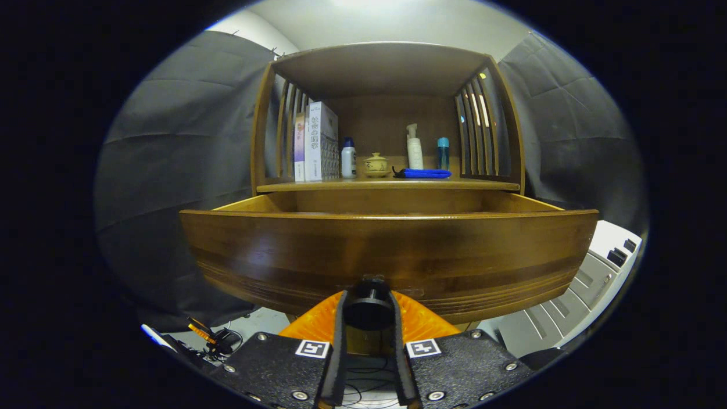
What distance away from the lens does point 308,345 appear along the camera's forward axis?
0.06 meters

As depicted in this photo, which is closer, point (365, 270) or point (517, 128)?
point (365, 270)

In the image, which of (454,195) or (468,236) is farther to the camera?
(454,195)

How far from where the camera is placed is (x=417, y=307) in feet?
0.34

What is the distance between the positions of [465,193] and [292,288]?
41.4cm

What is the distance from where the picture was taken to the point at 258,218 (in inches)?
6.20

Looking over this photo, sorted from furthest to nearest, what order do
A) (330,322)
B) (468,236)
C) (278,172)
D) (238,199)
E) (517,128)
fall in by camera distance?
(238,199), (278,172), (517,128), (468,236), (330,322)

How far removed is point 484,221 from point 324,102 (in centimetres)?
73.7

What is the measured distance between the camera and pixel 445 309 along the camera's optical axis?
0.14 m

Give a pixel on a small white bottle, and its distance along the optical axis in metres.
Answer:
(348, 159), 0.533 metres

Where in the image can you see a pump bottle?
(414, 147)

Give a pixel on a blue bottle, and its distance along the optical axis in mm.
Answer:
[443, 153], 528 mm

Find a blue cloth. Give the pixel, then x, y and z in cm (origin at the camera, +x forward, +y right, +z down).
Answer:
(425,173), at (47.4, 16.2, -9.5)

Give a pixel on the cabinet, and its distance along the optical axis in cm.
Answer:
(389, 72), 43.1 cm

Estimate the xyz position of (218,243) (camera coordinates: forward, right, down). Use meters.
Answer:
(0.171, -0.171, 0.049)

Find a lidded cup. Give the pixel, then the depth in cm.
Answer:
[377, 164], 53.5 cm

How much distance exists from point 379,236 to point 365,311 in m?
0.07

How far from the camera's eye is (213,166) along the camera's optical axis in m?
0.71

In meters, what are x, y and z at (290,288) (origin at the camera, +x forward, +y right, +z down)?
(0.160, -0.072, 0.094)

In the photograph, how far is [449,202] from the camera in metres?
0.41

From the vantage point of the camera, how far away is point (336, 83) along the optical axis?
19.74 inches

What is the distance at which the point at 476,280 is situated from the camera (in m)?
0.14

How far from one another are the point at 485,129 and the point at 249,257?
566 millimetres
